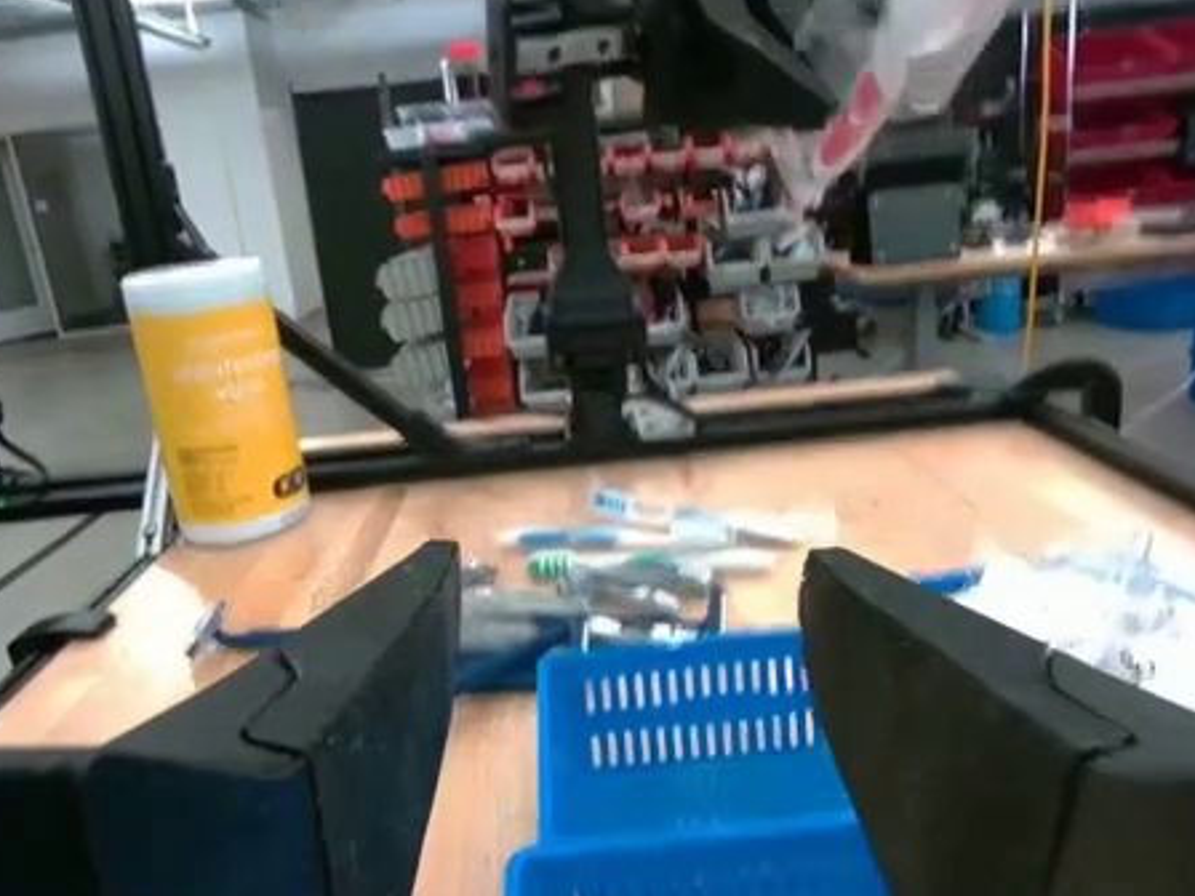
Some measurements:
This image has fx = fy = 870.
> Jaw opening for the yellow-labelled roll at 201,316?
Approximately 0.100 m
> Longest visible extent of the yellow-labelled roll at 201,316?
Approximately 0.210 m
